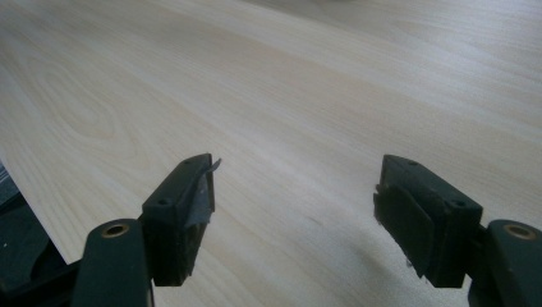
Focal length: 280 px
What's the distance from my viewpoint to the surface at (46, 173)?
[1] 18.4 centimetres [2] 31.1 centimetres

1

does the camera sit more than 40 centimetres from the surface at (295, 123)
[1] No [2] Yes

1

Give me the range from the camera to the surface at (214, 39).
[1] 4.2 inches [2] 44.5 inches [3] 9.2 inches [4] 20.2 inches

3

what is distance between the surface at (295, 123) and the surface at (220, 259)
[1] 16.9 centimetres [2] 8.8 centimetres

2

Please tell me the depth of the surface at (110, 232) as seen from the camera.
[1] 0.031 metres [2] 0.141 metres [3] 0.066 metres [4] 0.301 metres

3

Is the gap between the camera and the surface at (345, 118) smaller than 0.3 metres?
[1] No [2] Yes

2

